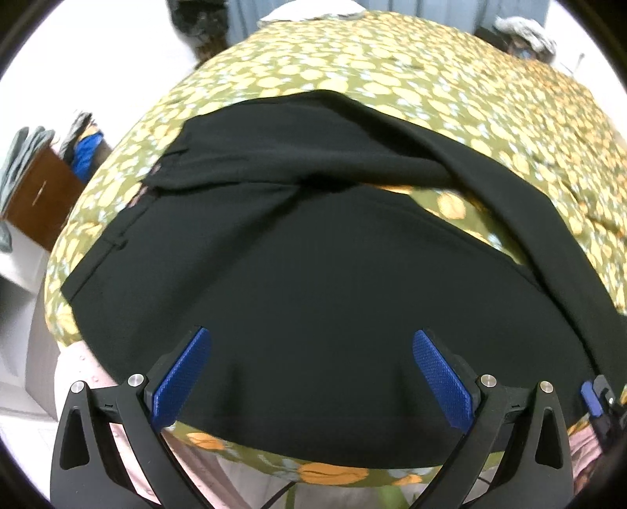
Q: If I'm looking through this camera, how far away is the surface at (433, 443) in inches?
A: Approx. 4.8 in.
Q: Compare the green bedspread at (392, 71) with the surface at (214, 451): which one is closer to the camera?
A: The surface at (214, 451).
Q: quick q: the surface at (275, 399) farther from cam than the surface at (278, 317)?
A: No.
Q: Are the camera and the surface at (182, 303) separated by more than 12 in?
A: No.
